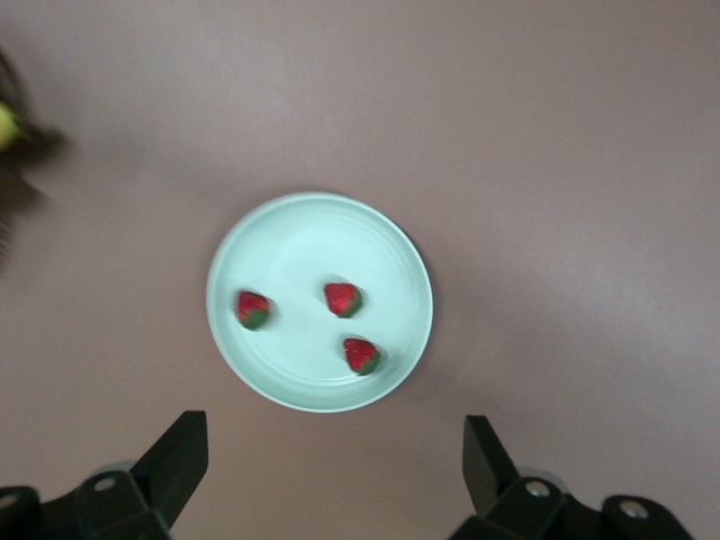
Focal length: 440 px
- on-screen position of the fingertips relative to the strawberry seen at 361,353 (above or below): below
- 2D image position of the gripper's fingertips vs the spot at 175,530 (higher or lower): higher
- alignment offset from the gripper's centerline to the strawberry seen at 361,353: right by 1 cm, then down by 3 cm
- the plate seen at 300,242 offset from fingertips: left by 5 cm, then up by 7 cm, then forward by 24 cm
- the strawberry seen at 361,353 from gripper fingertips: 23 cm
